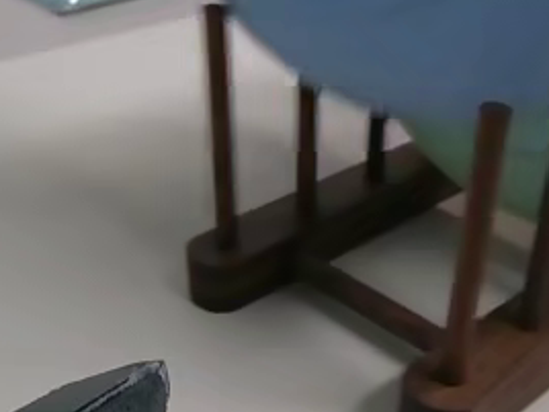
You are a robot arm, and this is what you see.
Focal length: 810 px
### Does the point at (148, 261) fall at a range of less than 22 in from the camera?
yes

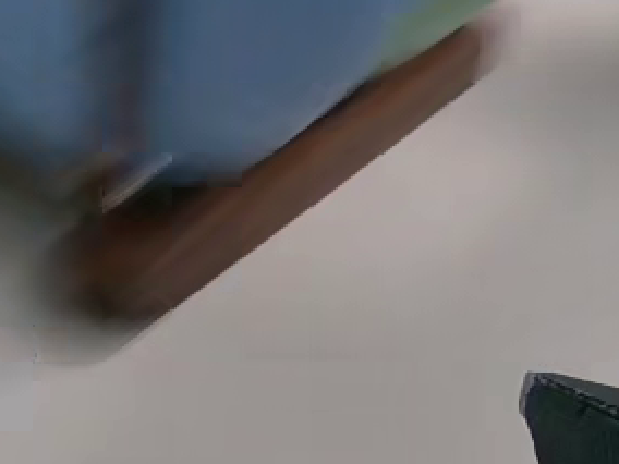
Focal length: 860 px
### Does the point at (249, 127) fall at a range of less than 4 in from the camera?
no

